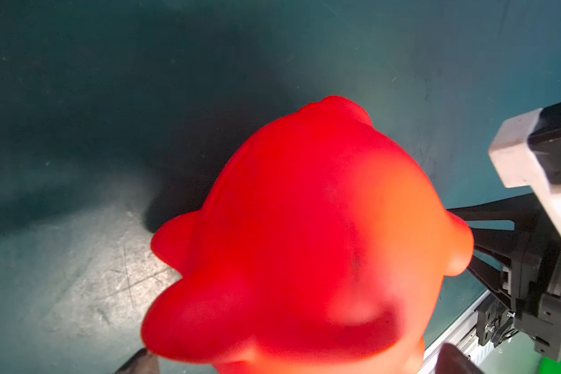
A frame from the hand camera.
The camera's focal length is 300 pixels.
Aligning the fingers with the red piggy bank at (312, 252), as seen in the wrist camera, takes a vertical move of 1 inch up.
